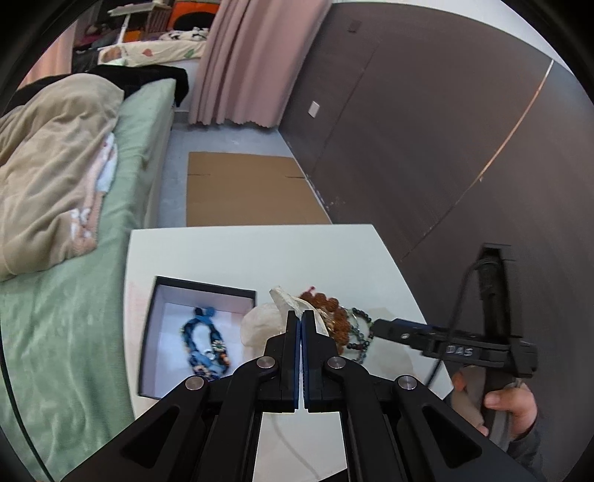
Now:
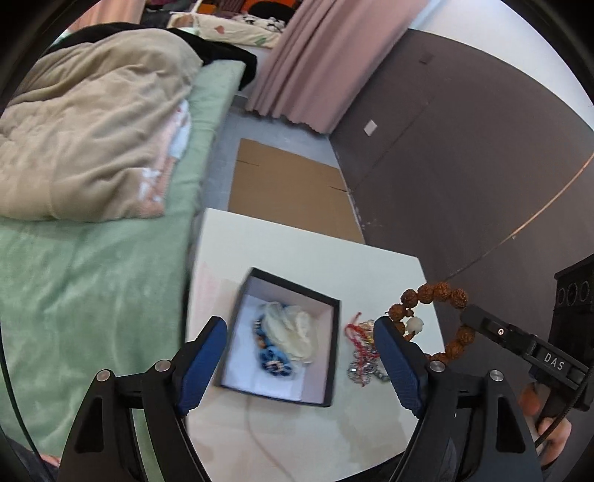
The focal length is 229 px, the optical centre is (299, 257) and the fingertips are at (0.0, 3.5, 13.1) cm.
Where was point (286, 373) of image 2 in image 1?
[215, 376]
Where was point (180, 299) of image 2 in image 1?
[118, 321]
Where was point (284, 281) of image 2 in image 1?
[197, 284]
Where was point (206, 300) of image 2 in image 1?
[136, 317]
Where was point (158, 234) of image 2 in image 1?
[94, 266]
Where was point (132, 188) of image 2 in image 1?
[66, 231]
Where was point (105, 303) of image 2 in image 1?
[60, 338]
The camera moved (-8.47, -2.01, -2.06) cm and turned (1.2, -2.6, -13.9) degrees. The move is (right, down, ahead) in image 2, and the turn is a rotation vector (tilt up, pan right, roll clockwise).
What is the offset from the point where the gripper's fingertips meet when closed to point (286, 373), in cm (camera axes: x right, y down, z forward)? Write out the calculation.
In image 1: (215, 376)
Lens distortion: too large to triangulate
Depth by eye ≈ 21.6 cm
Right of the camera ≈ -1.3 cm
Down from the camera ≈ 12.0 cm
From the fingertips = (right, down, depth) − fingertips = (-1.3, 12.0, 21.6) − (0.0, 3.5, 13.1) = (-1.3, 8.5, 8.5) cm
If I closed now, would that point be between the fingertips? no
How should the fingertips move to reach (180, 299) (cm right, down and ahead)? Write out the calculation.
In image 1: (118, 321)
Lens distortion: too large to triangulate
Depth by eye ≈ 23.2 cm
Right of the camera ≈ -13.4 cm
Down from the camera ≈ 4.8 cm
From the fingertips = (right, down, depth) − fingertips = (-13.4, 4.8, 23.2) − (0.0, 3.5, 13.1) = (-13.4, 1.3, 10.1) cm
If I closed now, would that point be between the fingertips? no
